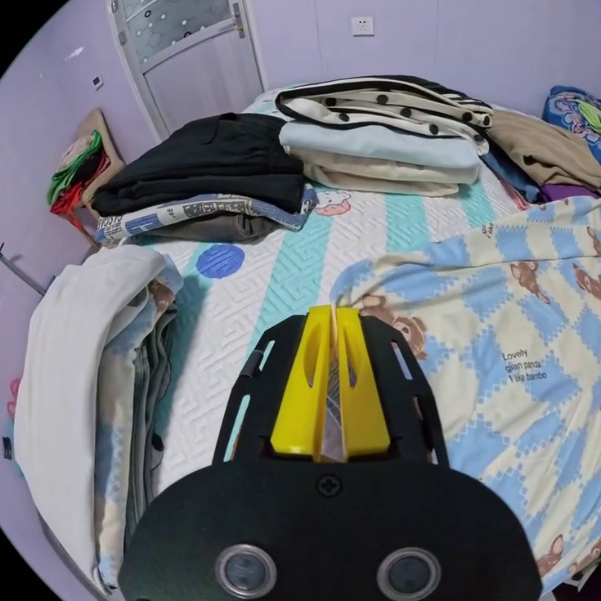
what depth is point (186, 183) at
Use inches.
17.9 inches
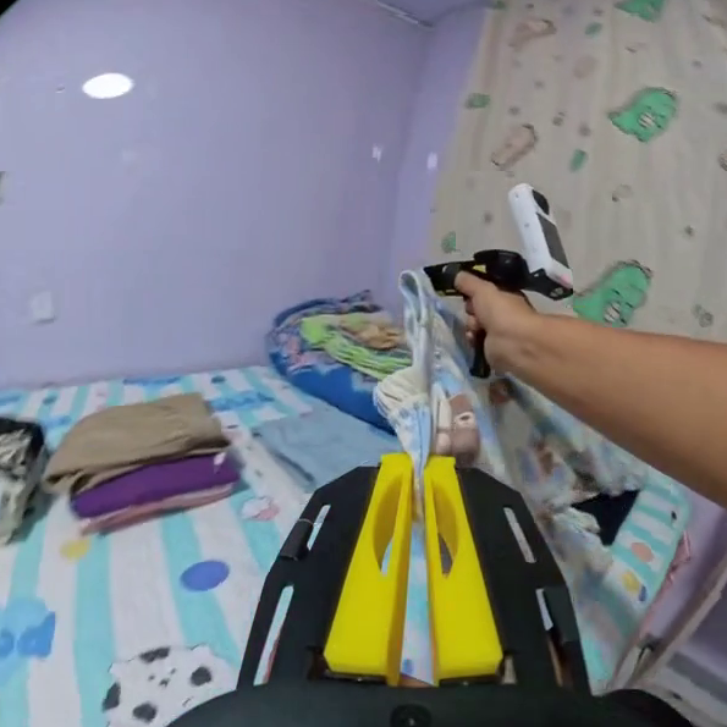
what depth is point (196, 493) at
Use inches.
28.9 inches
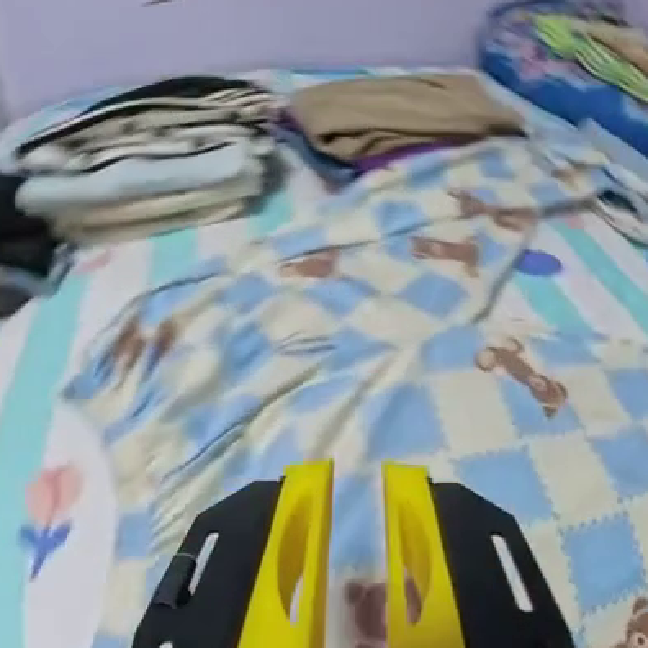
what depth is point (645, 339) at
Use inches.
30.0 inches
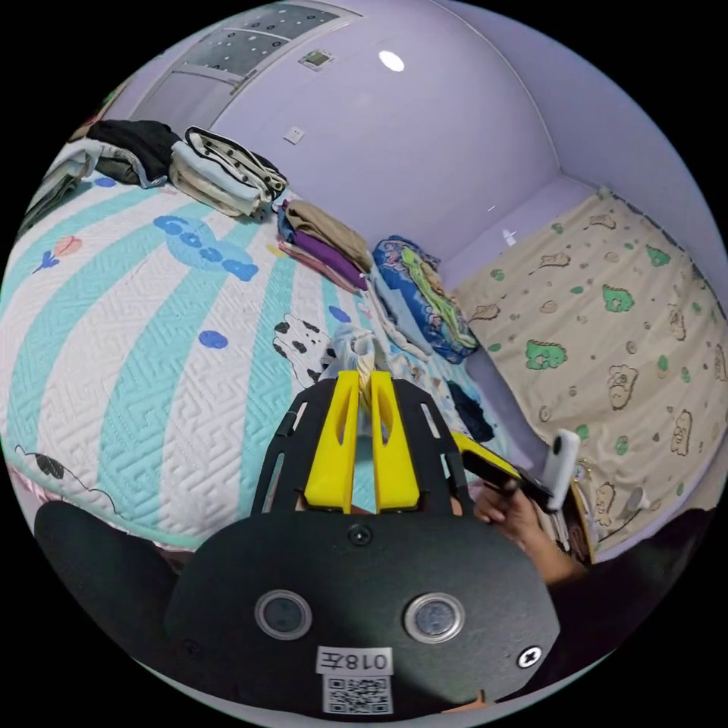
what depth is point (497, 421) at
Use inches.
60.6 inches
